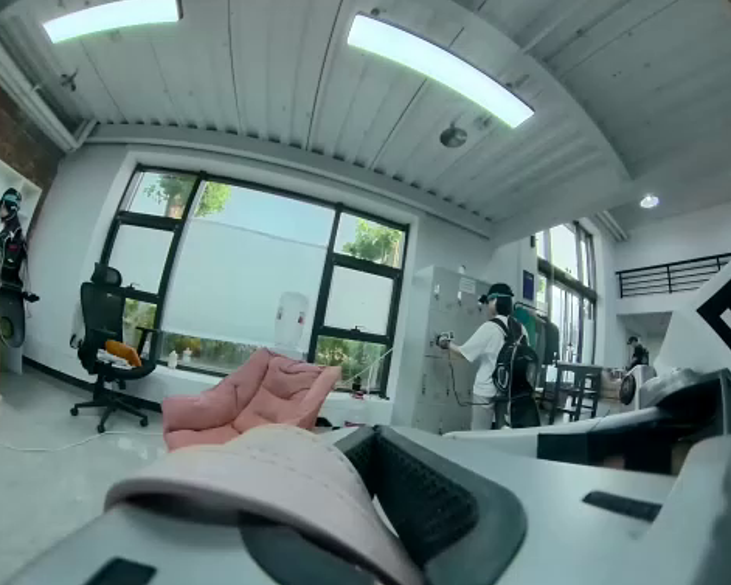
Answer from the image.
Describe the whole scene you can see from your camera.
A bright room with white walls, a ribbed ceiling and large dark-framed windows holds a black office chair and a pink cushioned seat. A person in a white T-shirt with a dark backpack and headgear stands at a set of grey lockers, holding a device against them. Pale and dark parts of a device fill the foreground, and there is a dark stool and a railing on the right.
For this image, determine the depth of point (306, 278).
274 cm
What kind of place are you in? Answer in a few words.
An indoor workshop or office space
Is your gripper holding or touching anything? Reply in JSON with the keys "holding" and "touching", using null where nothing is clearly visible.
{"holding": null, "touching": null}
